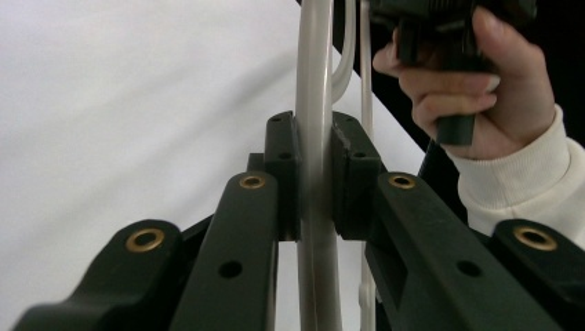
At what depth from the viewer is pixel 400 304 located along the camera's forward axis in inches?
2.60

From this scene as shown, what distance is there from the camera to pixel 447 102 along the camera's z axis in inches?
8.67

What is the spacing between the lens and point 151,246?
0.061 m

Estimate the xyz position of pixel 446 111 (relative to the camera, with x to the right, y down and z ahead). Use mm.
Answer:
(115, -41, 223)

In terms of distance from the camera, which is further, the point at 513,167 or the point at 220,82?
the point at 220,82

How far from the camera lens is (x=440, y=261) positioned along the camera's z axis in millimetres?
54

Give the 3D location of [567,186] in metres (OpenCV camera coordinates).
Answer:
(0.229, 0.018, 0.247)

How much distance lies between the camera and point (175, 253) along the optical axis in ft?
0.201

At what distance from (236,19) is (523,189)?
34.2 centimetres

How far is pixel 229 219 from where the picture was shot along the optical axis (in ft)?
0.217

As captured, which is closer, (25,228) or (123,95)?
(25,228)

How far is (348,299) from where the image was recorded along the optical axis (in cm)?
27.1

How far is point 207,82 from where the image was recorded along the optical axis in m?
0.284

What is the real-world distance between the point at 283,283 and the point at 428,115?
6.88 inches

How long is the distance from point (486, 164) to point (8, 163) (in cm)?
33.8

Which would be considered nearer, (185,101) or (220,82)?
(185,101)

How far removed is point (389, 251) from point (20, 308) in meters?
0.180
